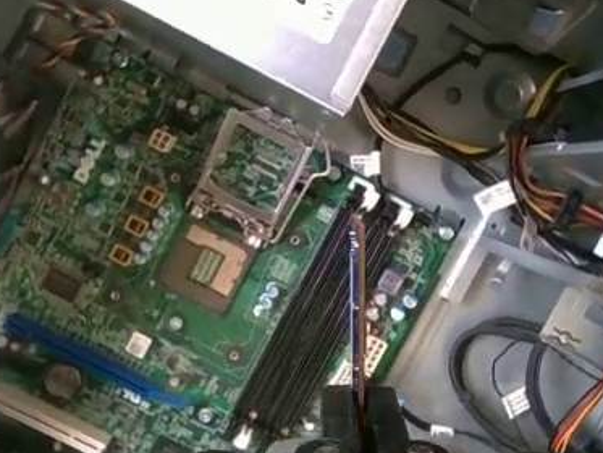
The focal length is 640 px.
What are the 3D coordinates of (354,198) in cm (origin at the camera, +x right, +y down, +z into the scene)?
(2.8, -1.5, 34.0)

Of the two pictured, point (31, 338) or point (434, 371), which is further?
point (434, 371)

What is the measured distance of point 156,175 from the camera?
0.36 meters

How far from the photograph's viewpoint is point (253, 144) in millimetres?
355

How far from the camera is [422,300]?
1.219ft

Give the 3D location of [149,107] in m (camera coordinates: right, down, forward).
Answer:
(-0.083, -0.065, 0.352)

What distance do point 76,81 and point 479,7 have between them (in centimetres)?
22.8

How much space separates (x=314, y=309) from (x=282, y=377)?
4.3cm

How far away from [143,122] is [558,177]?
0.22 meters

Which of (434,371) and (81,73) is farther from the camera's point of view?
(434,371)

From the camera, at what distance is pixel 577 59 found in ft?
1.04

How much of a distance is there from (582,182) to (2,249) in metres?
0.31

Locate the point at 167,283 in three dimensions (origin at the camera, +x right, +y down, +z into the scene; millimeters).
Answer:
(-75, 32, 360)

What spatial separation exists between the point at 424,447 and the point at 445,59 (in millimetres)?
282

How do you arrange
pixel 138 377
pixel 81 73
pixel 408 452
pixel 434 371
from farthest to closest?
pixel 434 371, pixel 138 377, pixel 81 73, pixel 408 452

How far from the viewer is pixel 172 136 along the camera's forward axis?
0.35 meters

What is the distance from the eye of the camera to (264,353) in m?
0.36

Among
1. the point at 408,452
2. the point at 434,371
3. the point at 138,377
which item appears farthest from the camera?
the point at 434,371

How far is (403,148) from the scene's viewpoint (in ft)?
1.17

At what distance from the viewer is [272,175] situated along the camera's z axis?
0.36 metres

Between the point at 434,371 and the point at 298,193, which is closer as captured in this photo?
the point at 298,193

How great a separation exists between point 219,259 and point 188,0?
177mm

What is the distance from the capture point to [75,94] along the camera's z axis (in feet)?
1.15
